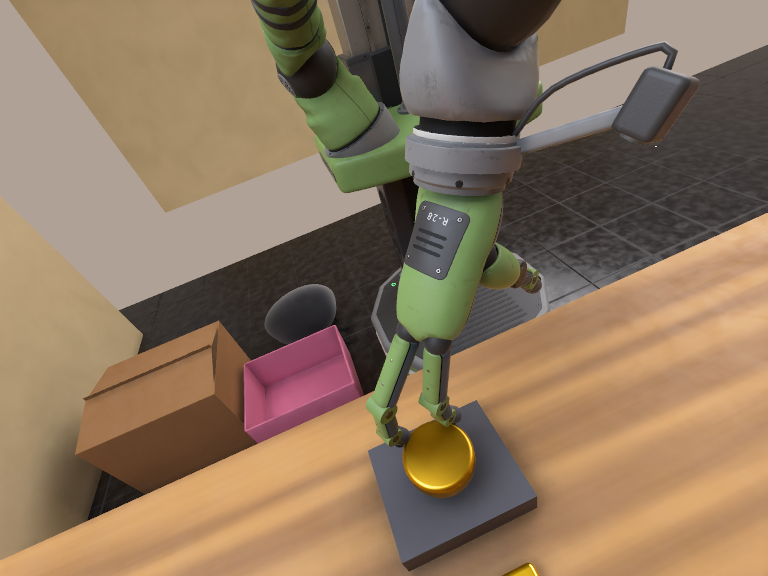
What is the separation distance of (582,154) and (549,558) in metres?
2.60

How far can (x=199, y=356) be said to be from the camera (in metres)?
1.30

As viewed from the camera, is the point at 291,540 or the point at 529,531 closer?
the point at 529,531

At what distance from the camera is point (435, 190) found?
0.661 feet

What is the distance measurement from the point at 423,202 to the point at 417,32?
0.274 feet

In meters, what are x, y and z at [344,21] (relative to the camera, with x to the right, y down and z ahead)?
(-0.093, -0.629, 0.869)

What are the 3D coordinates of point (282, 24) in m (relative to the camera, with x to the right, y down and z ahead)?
(-0.152, -0.395, 0.552)

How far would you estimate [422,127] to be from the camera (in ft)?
0.65

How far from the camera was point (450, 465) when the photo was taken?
0.892 feet

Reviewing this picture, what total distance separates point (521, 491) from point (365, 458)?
14.4cm

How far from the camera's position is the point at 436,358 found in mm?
224

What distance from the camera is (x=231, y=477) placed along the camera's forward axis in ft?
1.23

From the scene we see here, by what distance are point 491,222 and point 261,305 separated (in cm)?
199.4

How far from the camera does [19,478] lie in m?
1.18

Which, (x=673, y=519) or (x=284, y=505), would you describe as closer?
(x=673, y=519)

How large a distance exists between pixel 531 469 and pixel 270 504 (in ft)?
0.78

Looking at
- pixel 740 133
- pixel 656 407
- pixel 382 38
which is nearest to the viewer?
pixel 656 407

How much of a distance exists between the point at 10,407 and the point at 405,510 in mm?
1620

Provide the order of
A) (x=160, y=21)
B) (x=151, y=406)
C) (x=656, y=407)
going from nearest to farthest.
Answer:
1. (x=656, y=407)
2. (x=151, y=406)
3. (x=160, y=21)

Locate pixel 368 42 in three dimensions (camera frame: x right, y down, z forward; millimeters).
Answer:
(-38, -606, 908)

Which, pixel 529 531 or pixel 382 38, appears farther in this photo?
pixel 382 38

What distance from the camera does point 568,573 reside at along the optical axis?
255 mm

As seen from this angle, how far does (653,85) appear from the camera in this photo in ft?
0.47
